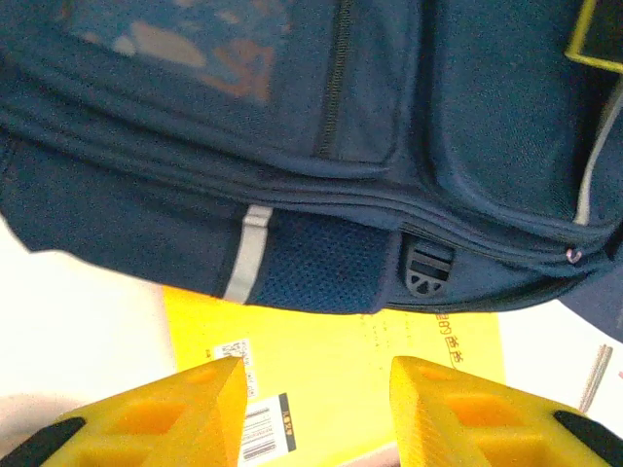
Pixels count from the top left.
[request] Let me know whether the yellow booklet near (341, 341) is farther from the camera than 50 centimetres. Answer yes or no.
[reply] No
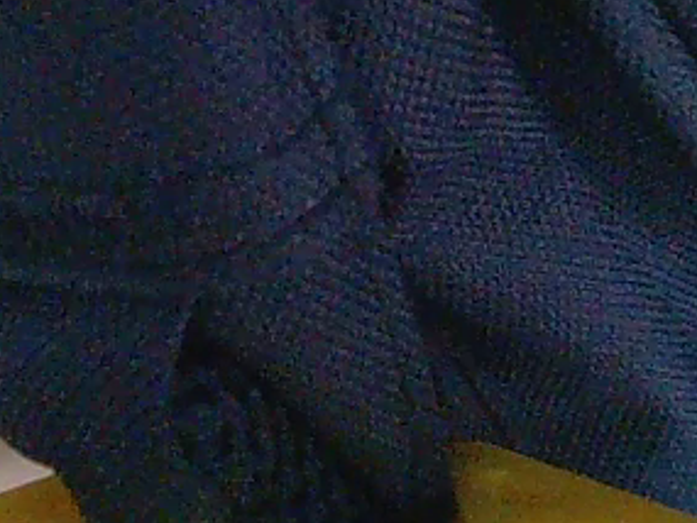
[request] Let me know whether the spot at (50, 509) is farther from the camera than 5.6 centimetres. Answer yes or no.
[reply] Yes
